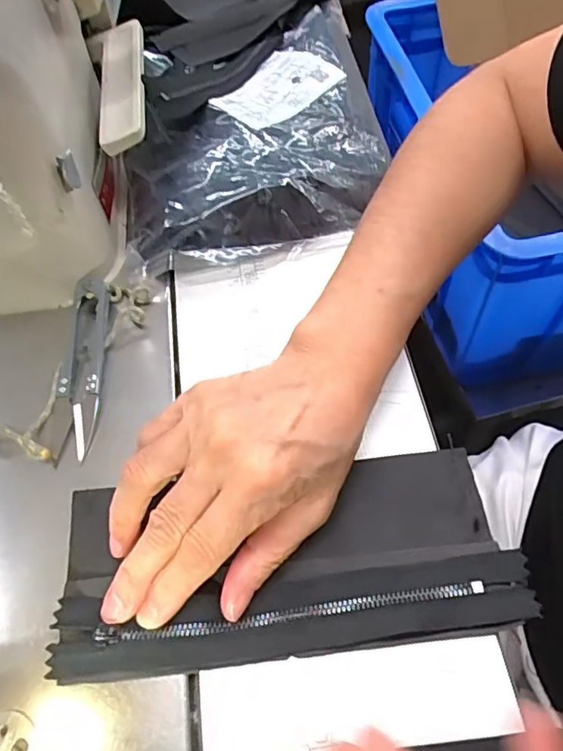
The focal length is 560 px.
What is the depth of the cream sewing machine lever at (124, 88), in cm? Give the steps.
Opposite edges: (121, 24), (121, 153)
True size ≈ 7.3 cm
Size in pixels = 153 − 24 = 129 px
Depth = focal length × true size / size in pixels = 560 × 7.3 / 129 = 31.7 cm
